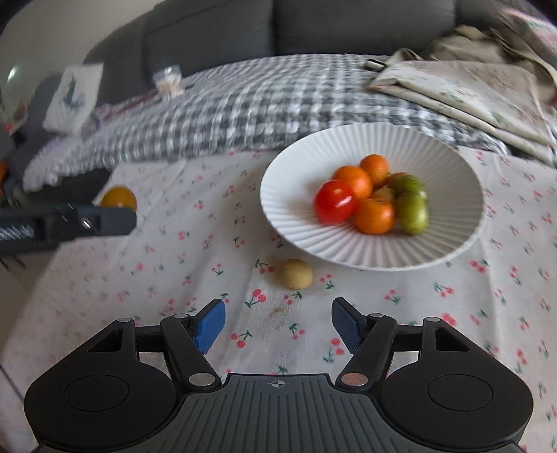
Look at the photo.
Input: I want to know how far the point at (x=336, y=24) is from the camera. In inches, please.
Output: 21.6 inches or so.
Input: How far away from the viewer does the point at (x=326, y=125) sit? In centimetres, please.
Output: Looks like 32.2 centimetres.
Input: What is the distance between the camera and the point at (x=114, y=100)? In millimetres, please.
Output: I'd say 908 millimetres.
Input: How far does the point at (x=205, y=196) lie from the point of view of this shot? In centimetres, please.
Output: 32.1 centimetres.
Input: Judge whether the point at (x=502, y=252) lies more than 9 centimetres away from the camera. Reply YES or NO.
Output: YES
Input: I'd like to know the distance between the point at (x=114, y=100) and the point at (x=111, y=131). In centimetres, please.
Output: Straight line: 67.8 centimetres.
